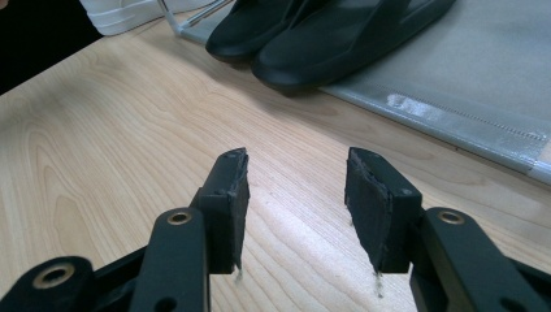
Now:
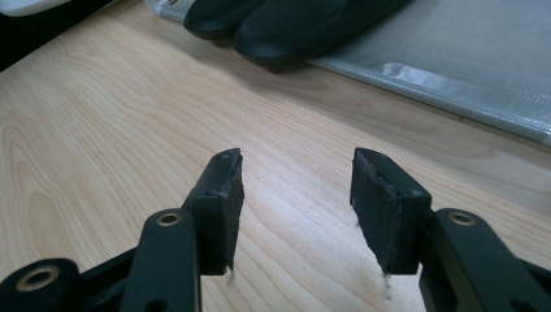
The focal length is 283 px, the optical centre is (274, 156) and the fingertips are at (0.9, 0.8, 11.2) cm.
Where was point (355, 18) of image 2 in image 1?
[364, 53]
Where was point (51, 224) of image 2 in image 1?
[75, 226]
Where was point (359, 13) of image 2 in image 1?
[368, 49]
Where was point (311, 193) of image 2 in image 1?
[319, 209]
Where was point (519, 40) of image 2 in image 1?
[510, 81]
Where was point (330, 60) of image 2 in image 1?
[340, 89]
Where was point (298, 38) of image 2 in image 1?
[312, 68]
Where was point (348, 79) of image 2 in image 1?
[356, 107]
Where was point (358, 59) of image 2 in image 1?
[365, 89]
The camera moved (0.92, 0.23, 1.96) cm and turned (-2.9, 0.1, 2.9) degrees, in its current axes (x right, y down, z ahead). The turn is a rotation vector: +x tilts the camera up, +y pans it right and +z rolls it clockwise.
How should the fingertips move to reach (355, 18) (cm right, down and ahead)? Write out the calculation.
Match in image 1: (364, 53)
Lens distortion: small
Without the rotation = (364, 53) rotated by (2.9, -0.1, -2.9) degrees = (359, 32)
Disparity in y = 32 - 18 = 14 px
Pixels from centre = 32 - 156 = -124 px
Depth = (focal length × move down - pixels from centre × move ahead) / disparity = (283 × 0.23 - (-124) × 1.96) / 14 = (65.09 - (-243.04)) / 14 = 308.13 / 14 = 22.0 cm
Right of the camera = (x - centre x) × depth / focal length = (355 - 274) × 22.0 / 283 = 6.3 cm
Down from the camera = (y - centre y) × depth / focal length = (18 - 156) × 22.0 / 283 = -10.7 cm
Offset = (right, down, depth) - fingertips = (6.3, -10.7, 22.0) - (0.9, 0.8, 11.2) = (5.4, -11.5, 10.8) cm
Would the fingertips close on that exact spot? no
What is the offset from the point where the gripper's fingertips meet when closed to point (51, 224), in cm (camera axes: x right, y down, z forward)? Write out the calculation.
Match in image 1: (75, 226)
Lens distortion: small
Without the rotation = (75, 226) rotated by (2.9, -0.1, -2.9) degrees = (80, 221)
Disparity in x = 80 - 51 = 29 px
Pixels from centre = 80 - 274 = -194 px
Depth = (focal length × move right - pixels from centre × move ahead) / disparity = (283 × 0.92 - (-194) × 1.96) / 29 = (260.36 - (-380.24)) / 29 = 640.6 / 29 = 22.1 cm
Right of the camera ≈ -17.6 cm
Down from the camera ≈ 5.3 cm
Offset = (right, down, depth) - fingertips = (-17.6, 5.3, 22.1) - (0.9, 0.8, 11.2) = (-18.5, 4.5, 10.9) cm
Would the fingertips close on that exact spot? no
